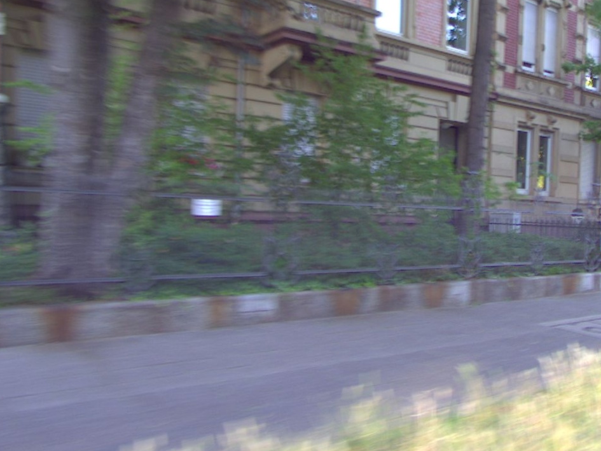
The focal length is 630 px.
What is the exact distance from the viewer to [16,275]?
6064mm

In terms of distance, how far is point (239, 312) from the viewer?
639 centimetres

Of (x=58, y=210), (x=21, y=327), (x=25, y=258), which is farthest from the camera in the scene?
(x=25, y=258)

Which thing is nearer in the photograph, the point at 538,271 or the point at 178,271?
the point at 178,271

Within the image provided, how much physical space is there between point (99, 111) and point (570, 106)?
1546 cm

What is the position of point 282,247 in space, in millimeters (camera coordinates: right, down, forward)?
(-194, 255, 7529)

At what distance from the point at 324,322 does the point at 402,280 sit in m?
1.47

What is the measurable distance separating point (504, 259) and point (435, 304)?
1.60m

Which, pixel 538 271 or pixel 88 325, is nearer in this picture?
pixel 88 325

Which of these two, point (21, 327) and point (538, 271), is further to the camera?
point (538, 271)

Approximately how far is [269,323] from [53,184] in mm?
2323

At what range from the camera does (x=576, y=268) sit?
31.9 feet

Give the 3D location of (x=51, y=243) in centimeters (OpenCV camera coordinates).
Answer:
(-219, 16, 595)

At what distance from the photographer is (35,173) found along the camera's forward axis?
5.54m

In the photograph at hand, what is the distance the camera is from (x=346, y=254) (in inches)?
319

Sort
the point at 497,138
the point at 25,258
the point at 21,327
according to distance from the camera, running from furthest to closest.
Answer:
the point at 497,138, the point at 25,258, the point at 21,327

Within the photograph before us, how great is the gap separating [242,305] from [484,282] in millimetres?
3577

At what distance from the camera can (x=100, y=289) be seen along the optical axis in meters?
6.01

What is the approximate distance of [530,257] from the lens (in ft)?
30.5

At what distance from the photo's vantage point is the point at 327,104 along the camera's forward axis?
882 centimetres

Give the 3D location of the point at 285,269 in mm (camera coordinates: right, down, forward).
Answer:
(-154, 464, 7012)

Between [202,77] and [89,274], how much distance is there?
2007 millimetres

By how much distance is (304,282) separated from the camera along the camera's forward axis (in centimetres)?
697
